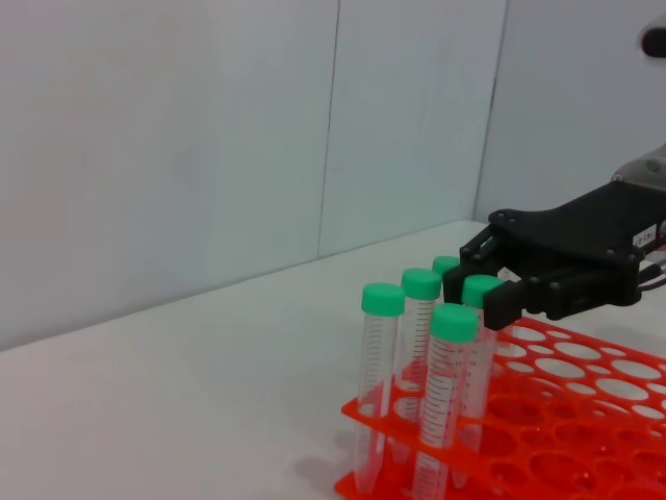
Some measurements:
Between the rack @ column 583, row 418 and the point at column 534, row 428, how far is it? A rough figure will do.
3 cm
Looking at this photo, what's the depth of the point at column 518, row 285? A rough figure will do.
31 cm
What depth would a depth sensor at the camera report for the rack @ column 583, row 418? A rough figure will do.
34 cm
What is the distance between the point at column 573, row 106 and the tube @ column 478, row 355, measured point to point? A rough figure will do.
68 cm
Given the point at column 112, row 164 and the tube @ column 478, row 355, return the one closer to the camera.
The tube @ column 478, row 355
